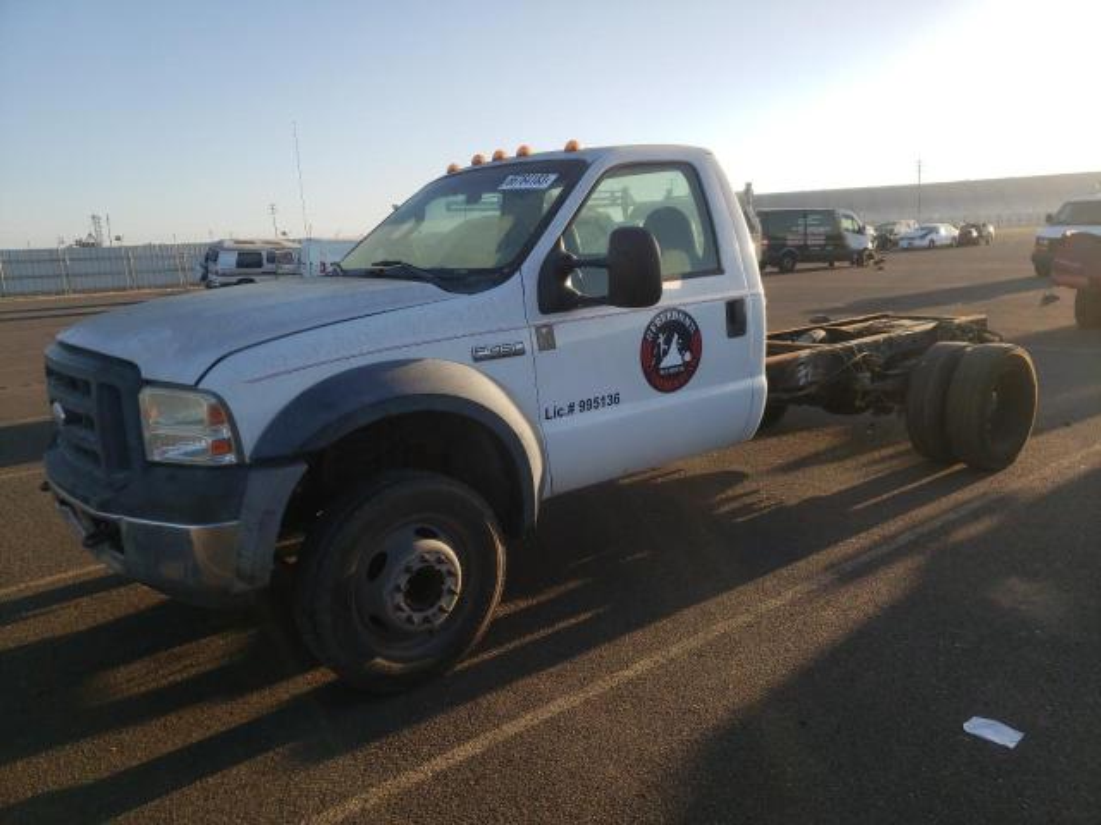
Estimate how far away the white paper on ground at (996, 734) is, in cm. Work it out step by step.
Endpoints: (965, 721), (1020, 742)
Physical span ~ 20.2 cm
Span in pixels = sqrt((1020 - 965)**2 + (742 - 721)**2) = 59 px
Focal length ~ 880 px
Distance = focal length * physical span / span in pixels = 880 * 20.2 / 59 = 301.3 cm
